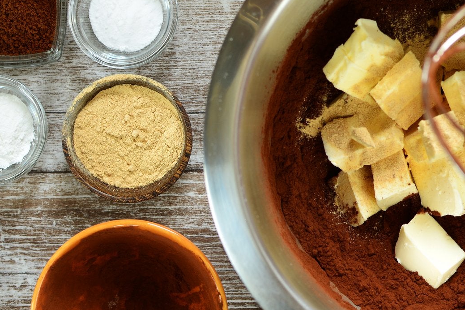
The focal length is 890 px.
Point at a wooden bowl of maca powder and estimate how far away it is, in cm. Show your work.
Pixel: (126, 137)
Edges: (66, 112), (187, 163)
Apparent span = sqrt((187 - 66)^2 + (163 - 112)^2) = 131 px
True span: about 7.0 cm
Distance = focal length * true span / apparent span = 890 * 7.0 / 131 = 47.6 cm
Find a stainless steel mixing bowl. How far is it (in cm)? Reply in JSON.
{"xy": [253, 86], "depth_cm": 39.9}
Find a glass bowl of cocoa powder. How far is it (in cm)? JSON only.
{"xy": [6, 7], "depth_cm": 48.7}
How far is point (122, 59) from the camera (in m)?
0.49
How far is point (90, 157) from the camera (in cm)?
48.0
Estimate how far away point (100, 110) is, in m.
0.48
